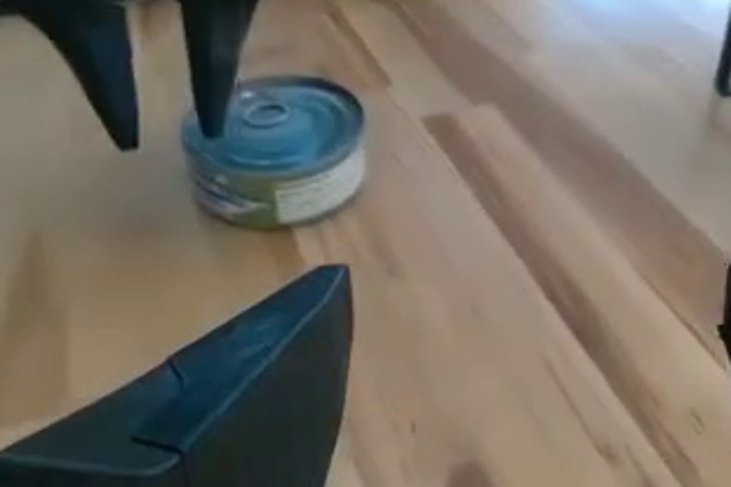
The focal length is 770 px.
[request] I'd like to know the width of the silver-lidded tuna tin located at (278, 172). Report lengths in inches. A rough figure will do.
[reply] It measures about 3 inches.
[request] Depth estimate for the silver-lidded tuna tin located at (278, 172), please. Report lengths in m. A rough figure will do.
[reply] It's 0.33 meters away.
